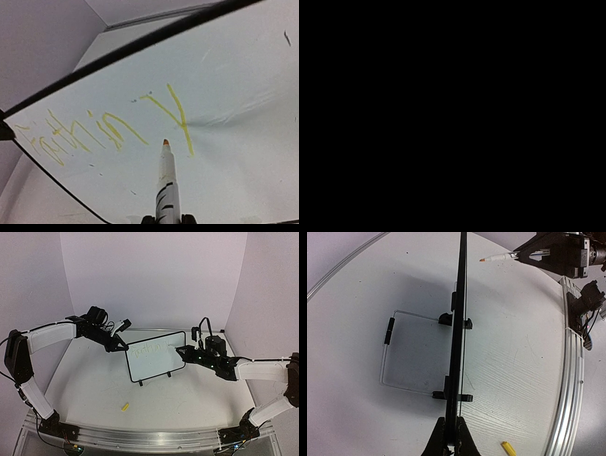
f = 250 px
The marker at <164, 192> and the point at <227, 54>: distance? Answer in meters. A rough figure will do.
0.07 m
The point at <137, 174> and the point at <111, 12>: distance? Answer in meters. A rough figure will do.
0.69 m
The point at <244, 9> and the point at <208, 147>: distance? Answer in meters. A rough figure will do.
0.10 m
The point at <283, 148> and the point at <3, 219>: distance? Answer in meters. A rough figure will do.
0.68 m
